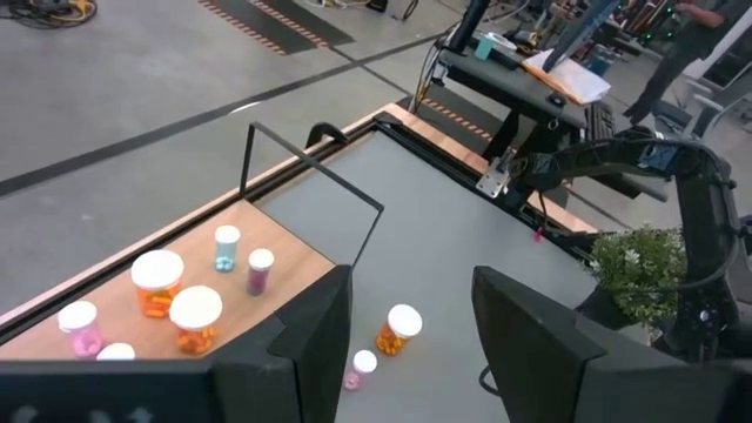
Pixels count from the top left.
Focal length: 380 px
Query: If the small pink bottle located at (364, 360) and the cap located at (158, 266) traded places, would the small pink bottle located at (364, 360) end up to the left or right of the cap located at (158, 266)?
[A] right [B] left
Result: B
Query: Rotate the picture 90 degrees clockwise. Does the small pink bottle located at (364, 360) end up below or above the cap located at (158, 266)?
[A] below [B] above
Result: A
